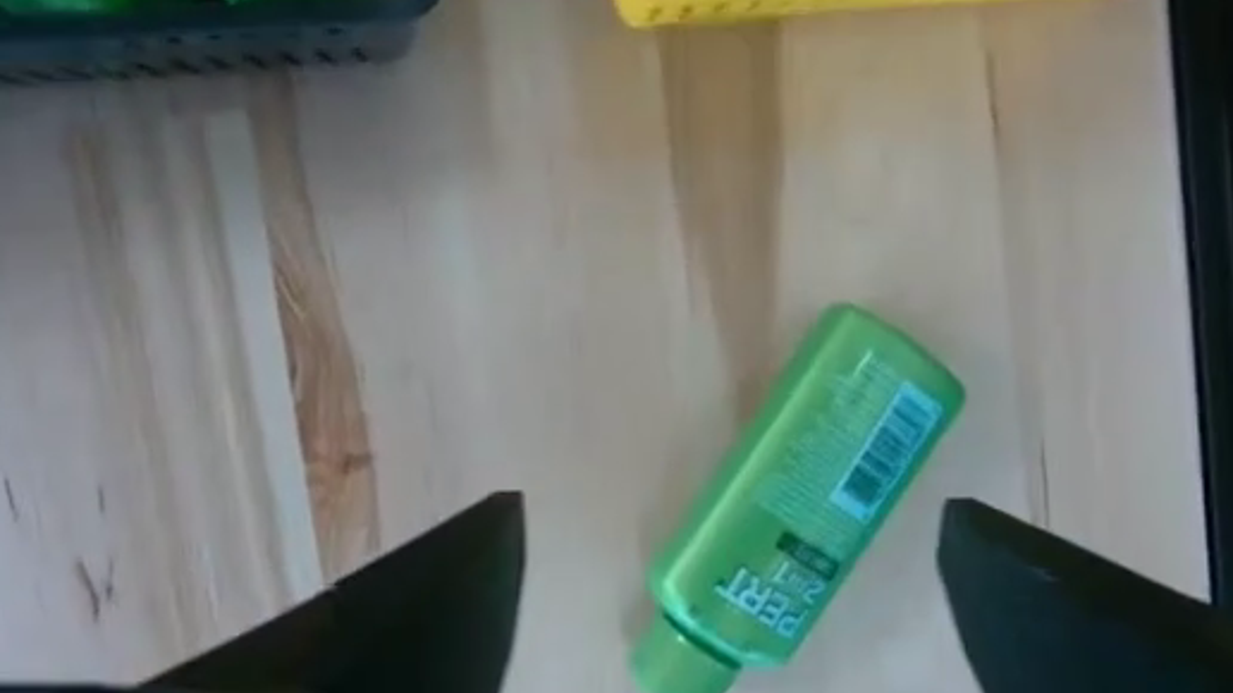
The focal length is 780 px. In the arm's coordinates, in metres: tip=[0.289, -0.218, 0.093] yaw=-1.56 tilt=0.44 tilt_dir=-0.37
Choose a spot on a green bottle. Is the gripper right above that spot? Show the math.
Green bottle: at (751, 567)
Going straight down, the gripper lands at: (646, 508)
Error right in the picture ≈ 0.020 m
Error up in the picture ≈ -0.012 m
Picture right, in the arm's axes = (cos(yaw), sin(yaw)) = (cos(-1.56), sin(-1.56)) = (0.011, -1.000)
Picture up, in the arm's axes = (-sin(yaw), cos(yaw)) = (1.000, 0.011)
Move = error right × picture right + error up × picture up = 0.020 × (0.011, -1.000) + (-0.012) × (1.000, 0.011) = (-0.012, -0.020) m
Target = tip + move = (0.289, -0.218) + (-0.012, -0.020) = (0.277, -0.238) m
Distance to move = √((-0.012)² + (-0.020)²) = 0.023 m
Lined up (within 0.02 m)? 0.023 ≥ 0.02, so no
